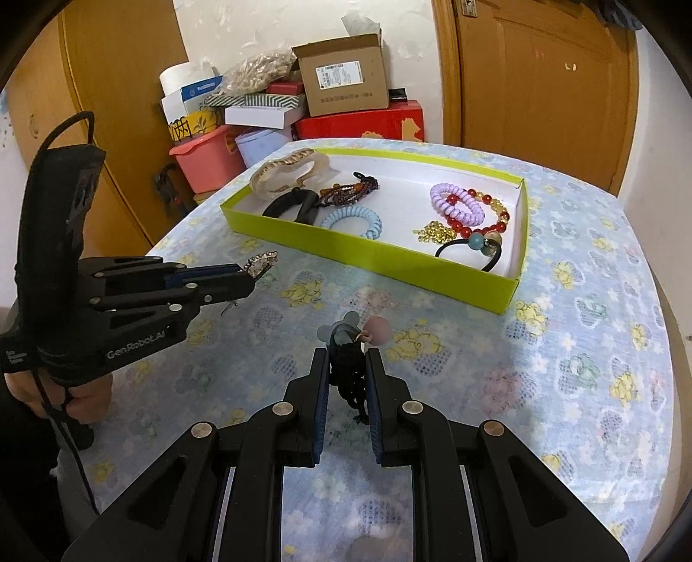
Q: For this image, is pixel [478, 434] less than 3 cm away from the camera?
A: no
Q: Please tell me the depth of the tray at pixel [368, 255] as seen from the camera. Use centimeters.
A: 18.2 cm
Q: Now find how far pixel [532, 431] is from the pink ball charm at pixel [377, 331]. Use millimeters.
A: 105 mm
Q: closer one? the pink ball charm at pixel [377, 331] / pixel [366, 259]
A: the pink ball charm at pixel [377, 331]
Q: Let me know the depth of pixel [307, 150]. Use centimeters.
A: 27.0 cm
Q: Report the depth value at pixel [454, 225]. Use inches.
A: 8.0 in
